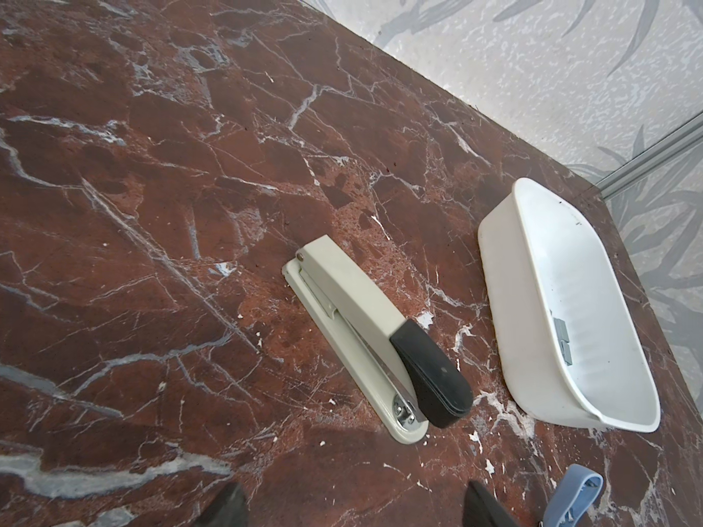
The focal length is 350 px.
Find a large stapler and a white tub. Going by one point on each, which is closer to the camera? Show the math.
Large stapler: pixel (414, 388), depth ≈ 21.8 cm
White tub: pixel (554, 241), depth ≈ 44.4 cm
Comparison: 21.8 < 44.4
Closer: large stapler
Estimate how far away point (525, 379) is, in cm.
30.5
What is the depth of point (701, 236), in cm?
63.8
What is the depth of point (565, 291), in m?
0.437
